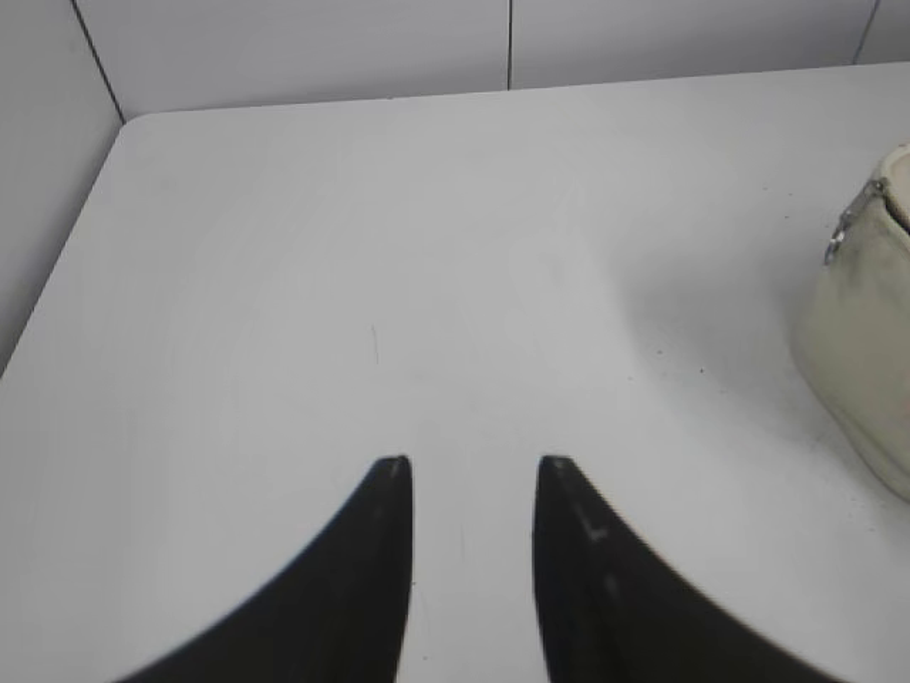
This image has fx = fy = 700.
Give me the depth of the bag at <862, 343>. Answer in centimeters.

approx. 37.6 centimeters

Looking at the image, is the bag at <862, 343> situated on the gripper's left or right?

right

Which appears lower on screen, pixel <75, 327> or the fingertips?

the fingertips

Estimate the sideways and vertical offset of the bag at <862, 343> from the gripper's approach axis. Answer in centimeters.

right 21.3 centimeters, down 7.5 centimeters

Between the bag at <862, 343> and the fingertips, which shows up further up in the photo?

the bag at <862, 343>

